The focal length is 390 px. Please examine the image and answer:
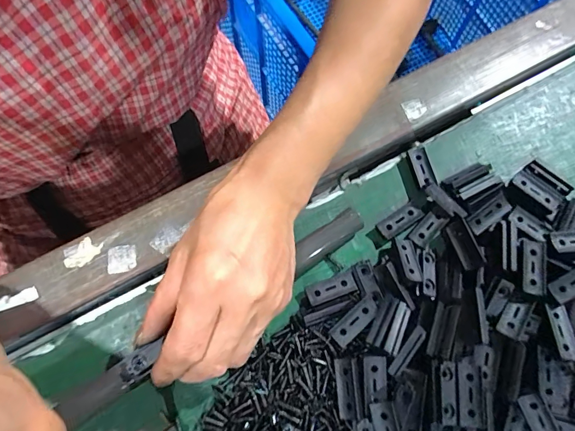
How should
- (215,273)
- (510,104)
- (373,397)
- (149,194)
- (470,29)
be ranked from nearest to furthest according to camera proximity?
(215,273), (373,397), (510,104), (149,194), (470,29)

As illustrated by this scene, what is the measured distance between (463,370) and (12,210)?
0.418 m

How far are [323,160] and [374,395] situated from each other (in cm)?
15.4

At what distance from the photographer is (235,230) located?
217mm

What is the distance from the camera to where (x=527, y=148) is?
0.312 m

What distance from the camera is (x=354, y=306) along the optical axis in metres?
0.263

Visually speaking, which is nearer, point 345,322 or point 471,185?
point 345,322

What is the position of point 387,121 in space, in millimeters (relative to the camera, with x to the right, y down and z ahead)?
(80, -75, 314)

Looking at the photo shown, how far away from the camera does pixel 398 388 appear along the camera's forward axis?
0.238m

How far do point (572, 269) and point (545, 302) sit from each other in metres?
0.029

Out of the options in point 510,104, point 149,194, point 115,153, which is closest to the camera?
point 510,104

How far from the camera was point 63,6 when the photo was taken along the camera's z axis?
7.96 inches

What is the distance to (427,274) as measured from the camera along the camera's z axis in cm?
27.0

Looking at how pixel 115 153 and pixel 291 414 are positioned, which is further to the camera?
pixel 115 153

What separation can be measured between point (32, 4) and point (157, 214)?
5.56 inches

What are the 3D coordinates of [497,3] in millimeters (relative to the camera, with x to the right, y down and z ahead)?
(546, -553, 1025)

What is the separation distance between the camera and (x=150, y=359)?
22.6 cm

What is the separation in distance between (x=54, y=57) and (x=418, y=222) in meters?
0.255

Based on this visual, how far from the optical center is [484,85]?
330 mm

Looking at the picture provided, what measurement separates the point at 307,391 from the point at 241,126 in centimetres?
32.6

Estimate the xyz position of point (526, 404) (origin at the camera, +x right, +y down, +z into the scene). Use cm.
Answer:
(14.5, 11.5, 24.0)

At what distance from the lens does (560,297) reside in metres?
0.255

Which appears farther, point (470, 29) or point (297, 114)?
point (470, 29)
